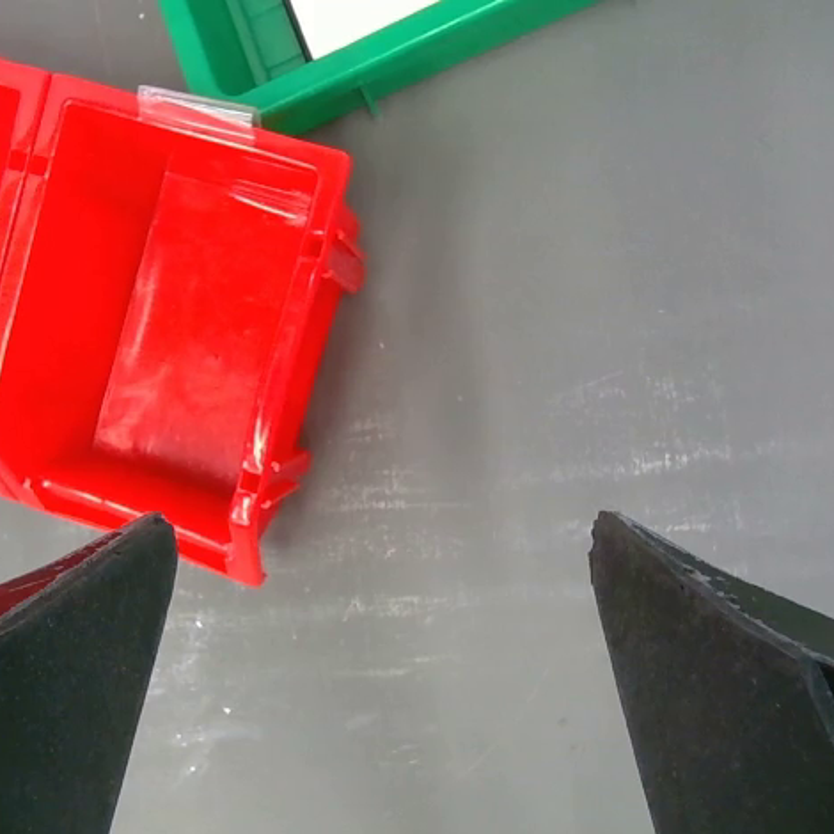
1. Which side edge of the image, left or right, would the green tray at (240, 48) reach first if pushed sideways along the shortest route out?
left
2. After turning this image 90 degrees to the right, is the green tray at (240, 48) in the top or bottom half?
top
